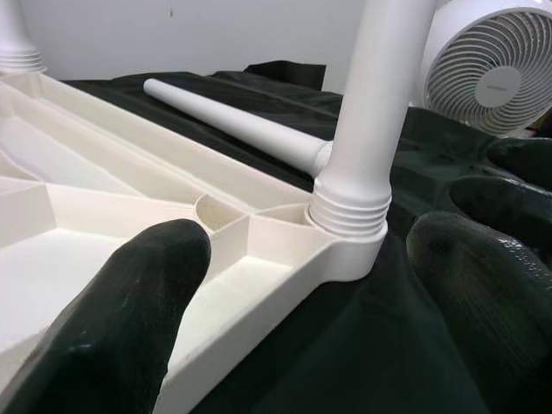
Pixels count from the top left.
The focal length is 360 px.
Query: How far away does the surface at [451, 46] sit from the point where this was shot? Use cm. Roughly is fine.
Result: Its depth is about 58 centimetres.
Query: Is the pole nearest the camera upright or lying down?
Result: The nearest pole is upright.
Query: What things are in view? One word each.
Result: Fan, frame, poles, sheet, gripper
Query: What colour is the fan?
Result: The fan is white.
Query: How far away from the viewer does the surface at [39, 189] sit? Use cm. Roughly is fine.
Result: Close to 23 centimetres.
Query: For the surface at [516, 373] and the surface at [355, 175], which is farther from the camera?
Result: The surface at [355, 175] is farther.
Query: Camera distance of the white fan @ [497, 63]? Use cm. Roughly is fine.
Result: Estimated at 61 centimetres.
